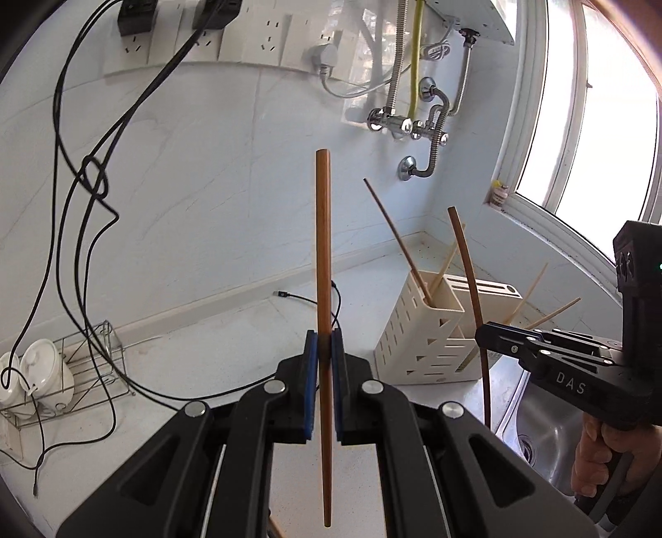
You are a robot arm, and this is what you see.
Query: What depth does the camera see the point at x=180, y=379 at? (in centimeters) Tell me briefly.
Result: The depth of the point at x=180, y=379 is 31 centimeters.
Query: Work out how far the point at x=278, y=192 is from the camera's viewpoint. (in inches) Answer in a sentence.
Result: The estimated depth of the point at x=278, y=192 from the camera is 15 inches.
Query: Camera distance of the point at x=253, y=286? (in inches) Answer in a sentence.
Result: The camera is separated from the point at x=253, y=286 by 18 inches.
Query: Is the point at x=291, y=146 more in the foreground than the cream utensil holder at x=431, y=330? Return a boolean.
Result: false
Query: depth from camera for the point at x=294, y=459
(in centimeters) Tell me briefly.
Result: The point at x=294, y=459 is at a depth of 26 centimeters.
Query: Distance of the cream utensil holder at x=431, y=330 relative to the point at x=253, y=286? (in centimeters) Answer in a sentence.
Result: The distance of the point at x=253, y=286 from the cream utensil holder at x=431, y=330 is about 31 centimeters.
